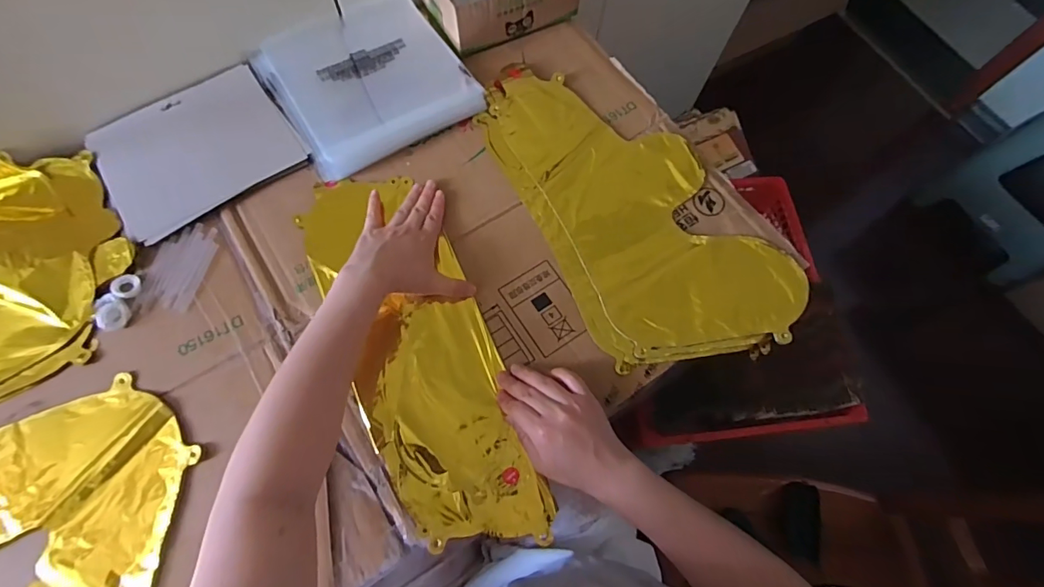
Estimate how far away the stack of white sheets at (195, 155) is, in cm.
54.2
